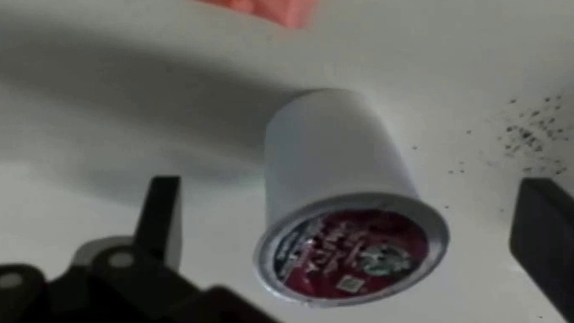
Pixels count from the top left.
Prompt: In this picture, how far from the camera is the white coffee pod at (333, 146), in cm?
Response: 16 cm

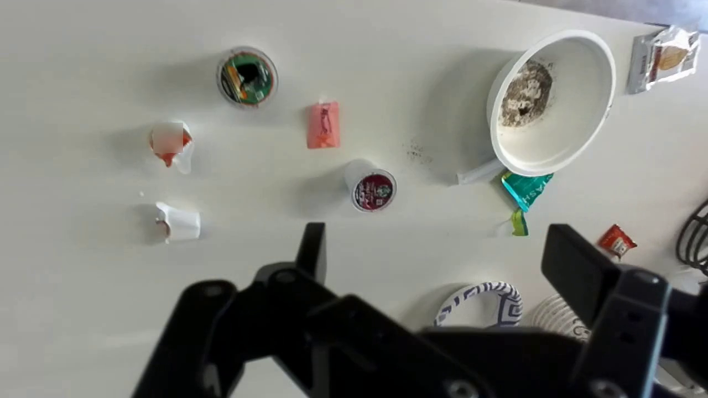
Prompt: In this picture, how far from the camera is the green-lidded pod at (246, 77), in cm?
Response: 32 cm

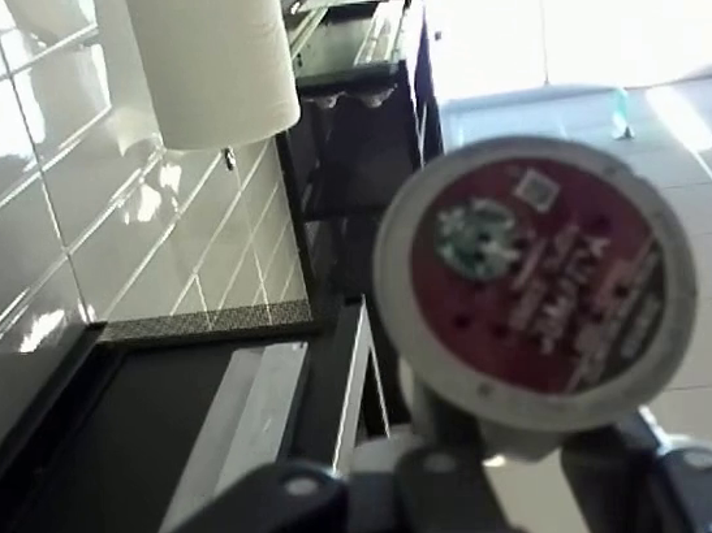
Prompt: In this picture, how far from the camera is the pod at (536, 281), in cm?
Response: 14 cm

